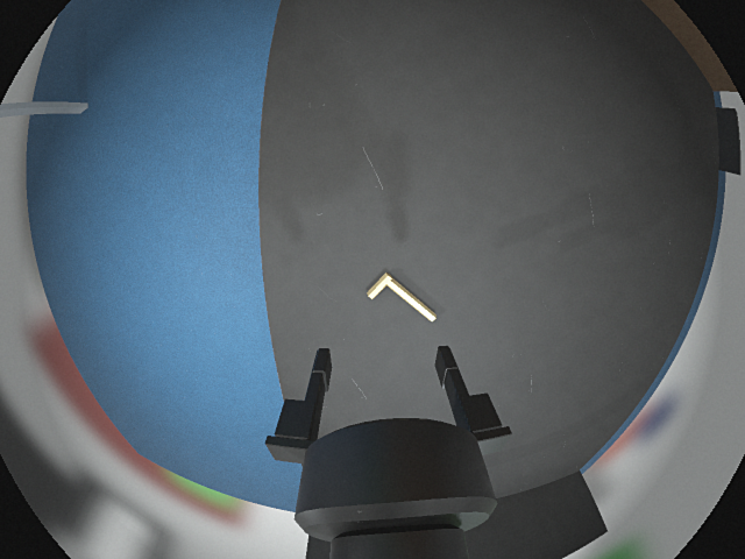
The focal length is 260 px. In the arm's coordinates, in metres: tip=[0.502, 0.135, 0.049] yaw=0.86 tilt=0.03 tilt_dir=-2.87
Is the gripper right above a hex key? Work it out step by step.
Hex key: at (402, 292)
Where the gripper would land: (381, 298)
Offset right in the image ≈ 0.021 m
Offset up in the image ≈ 0.011 m
Image right, in the arm's axes = (cos(yaw), sin(yaw)) = (cos(0.86), sin(0.86)) = (0.652, 0.758)
Image up, in the arm's axes = (-sin(yaw), cos(yaw)) = (-0.758, 0.652)
Move = offset right × image right + offset up × image up = 0.021 × (0.652, 0.758) + 0.011 × (-0.758, 0.652) = (0.005, 0.023) m
New position = tip + move = (0.502, 0.135) + (0.005, 0.023) = (0.507, 0.158) m
Length of the move = √(0.005² + 0.023²) = 0.024 m
Lined up (within 0.02 m)? 0.024 ≥ 0.02, so no
